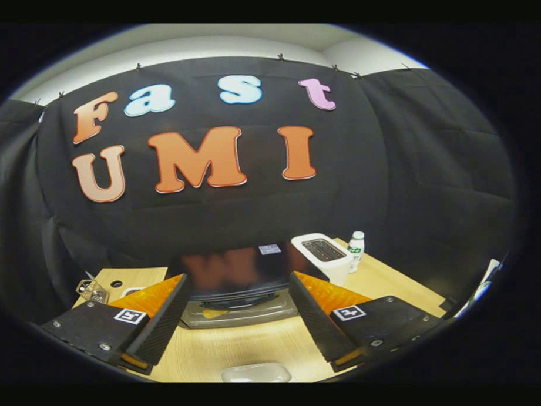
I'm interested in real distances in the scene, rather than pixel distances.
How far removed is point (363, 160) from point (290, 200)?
57.0cm

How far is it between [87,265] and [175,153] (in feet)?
3.247

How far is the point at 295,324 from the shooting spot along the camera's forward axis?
1.390 ft

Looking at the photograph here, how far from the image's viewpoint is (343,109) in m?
0.978

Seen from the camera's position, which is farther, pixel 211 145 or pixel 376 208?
pixel 376 208

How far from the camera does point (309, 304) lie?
105mm

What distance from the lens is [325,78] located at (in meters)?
0.911

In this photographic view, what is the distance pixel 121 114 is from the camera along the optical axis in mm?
640

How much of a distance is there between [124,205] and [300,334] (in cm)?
95.8

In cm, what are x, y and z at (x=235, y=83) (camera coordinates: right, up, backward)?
(-14.0, 69.0, -77.7)

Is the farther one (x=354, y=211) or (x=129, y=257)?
(x=354, y=211)

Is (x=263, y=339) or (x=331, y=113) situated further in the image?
(x=331, y=113)

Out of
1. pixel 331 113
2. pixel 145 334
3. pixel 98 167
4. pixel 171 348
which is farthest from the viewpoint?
pixel 331 113

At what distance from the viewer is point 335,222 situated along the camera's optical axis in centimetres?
109.0

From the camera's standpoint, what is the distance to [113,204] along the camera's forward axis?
2.374ft

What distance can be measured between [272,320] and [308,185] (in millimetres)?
745

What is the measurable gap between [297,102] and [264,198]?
0.620 m

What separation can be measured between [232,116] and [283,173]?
1.315ft

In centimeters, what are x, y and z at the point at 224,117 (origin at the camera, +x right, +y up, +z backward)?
(-19.7, 46.5, -80.1)

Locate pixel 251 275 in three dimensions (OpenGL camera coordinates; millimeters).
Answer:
(-42, -204, -437)

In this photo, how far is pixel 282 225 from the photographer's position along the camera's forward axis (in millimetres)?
991

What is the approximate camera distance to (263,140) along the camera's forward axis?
2.860ft

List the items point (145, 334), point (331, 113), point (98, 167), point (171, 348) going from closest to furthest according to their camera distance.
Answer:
point (145, 334), point (171, 348), point (98, 167), point (331, 113)
